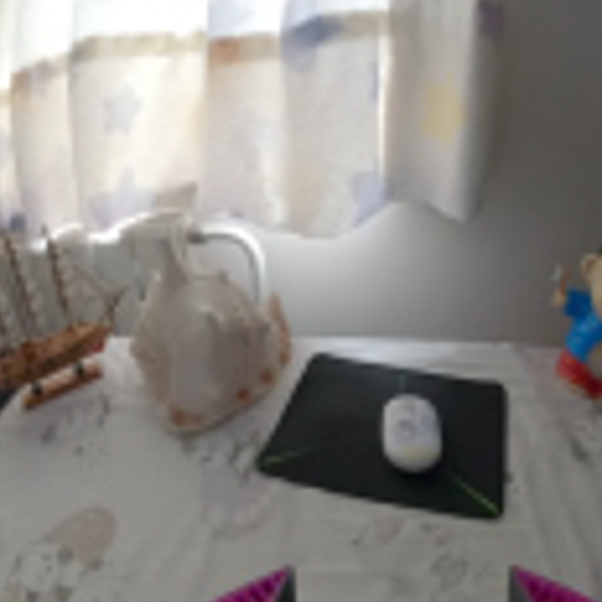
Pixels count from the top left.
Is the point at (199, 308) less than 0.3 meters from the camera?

No.

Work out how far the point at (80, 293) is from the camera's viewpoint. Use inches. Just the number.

20.8

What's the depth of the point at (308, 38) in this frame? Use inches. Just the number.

20.7

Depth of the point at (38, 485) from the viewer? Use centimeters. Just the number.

42.4

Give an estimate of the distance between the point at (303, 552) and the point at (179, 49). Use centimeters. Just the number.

75.1

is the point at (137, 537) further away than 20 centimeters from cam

Yes.

